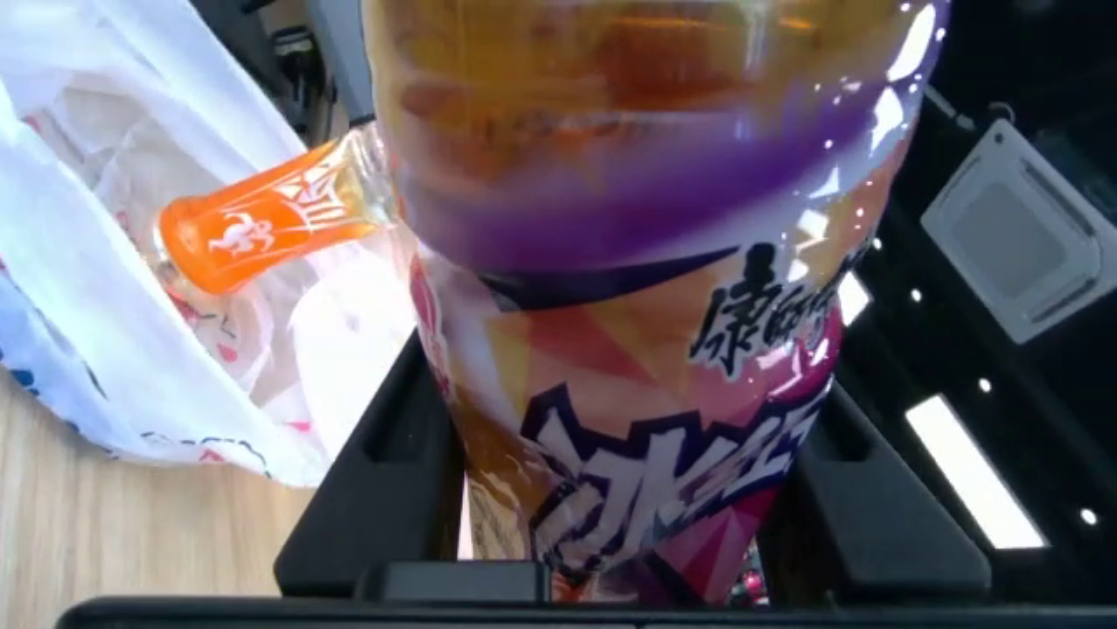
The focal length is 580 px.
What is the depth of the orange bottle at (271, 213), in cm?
37.1
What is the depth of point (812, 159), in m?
0.057
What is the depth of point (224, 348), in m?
0.406
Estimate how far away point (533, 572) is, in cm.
6.3
